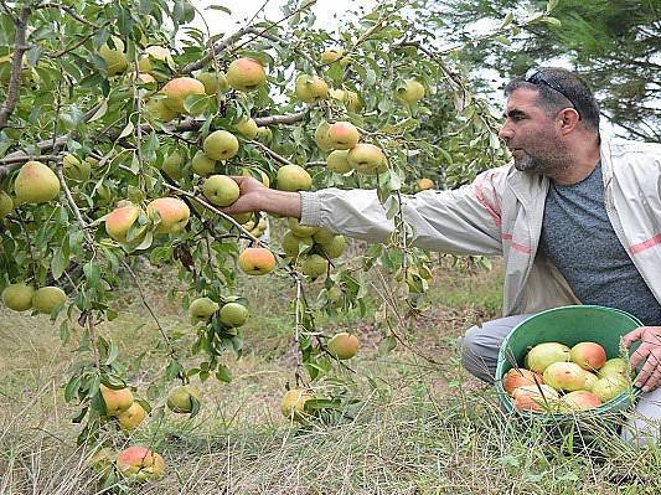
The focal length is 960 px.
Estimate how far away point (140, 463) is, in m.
2.03
